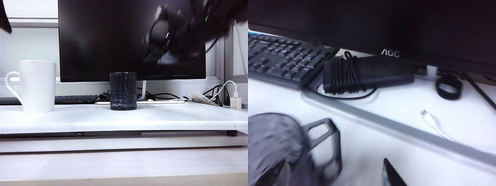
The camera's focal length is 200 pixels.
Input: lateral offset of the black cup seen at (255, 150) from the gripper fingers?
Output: 0.066 metres to the left
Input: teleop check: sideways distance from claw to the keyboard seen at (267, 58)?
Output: 0.170 metres to the left
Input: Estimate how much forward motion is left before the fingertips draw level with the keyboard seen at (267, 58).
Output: 0.302 metres
